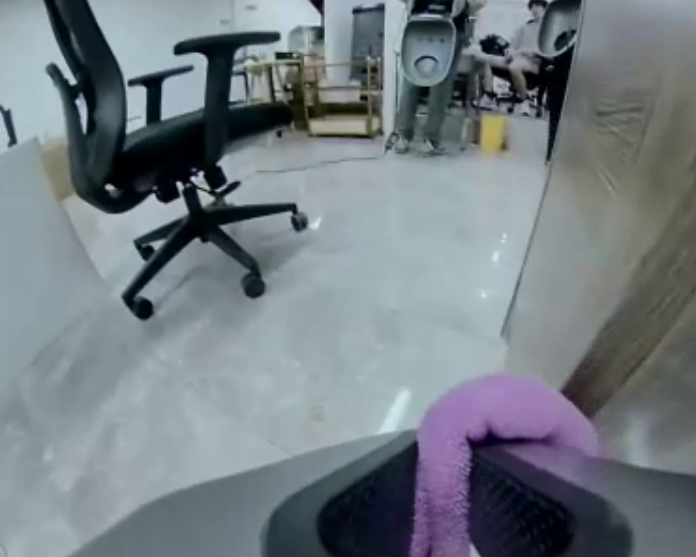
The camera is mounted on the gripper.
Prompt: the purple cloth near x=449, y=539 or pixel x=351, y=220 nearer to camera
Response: the purple cloth near x=449, y=539

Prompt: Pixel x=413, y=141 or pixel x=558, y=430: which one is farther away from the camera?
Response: pixel x=413, y=141

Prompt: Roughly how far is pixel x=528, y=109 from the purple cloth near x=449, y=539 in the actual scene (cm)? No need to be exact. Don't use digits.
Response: three hundred forty-one centimetres

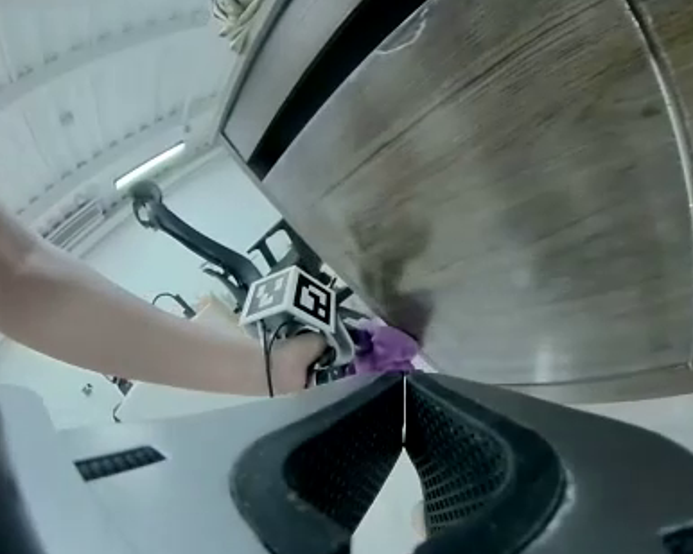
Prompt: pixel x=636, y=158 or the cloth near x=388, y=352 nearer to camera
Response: pixel x=636, y=158

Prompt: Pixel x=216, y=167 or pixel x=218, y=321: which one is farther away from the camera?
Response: pixel x=216, y=167

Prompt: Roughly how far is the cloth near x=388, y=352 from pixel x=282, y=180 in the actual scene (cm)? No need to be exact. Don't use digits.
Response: twenty-eight centimetres

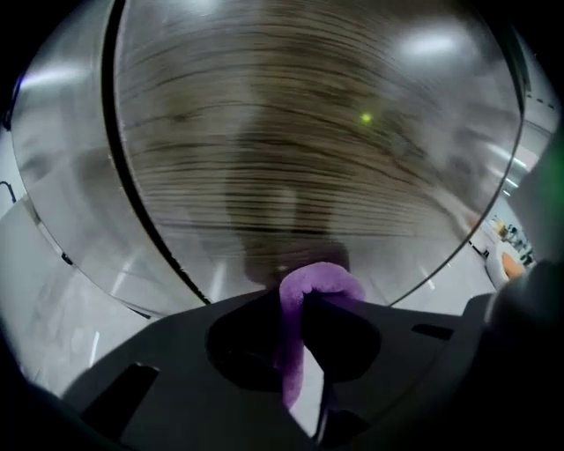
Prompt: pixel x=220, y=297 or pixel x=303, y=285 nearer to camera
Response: pixel x=303, y=285

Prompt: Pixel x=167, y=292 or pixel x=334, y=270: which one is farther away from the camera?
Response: pixel x=167, y=292

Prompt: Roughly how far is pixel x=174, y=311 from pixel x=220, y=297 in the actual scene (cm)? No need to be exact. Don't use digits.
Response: fifteen centimetres

